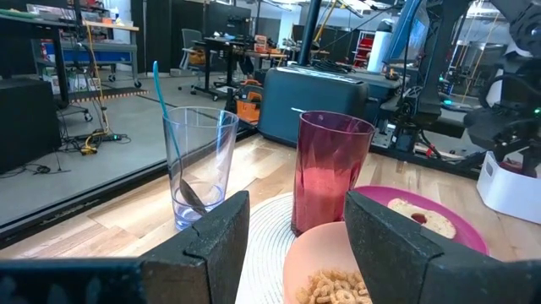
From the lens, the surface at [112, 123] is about 2.96 metres away.
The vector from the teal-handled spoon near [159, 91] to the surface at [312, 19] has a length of 1.07 metres.
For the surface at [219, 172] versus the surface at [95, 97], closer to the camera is the surface at [219, 172].
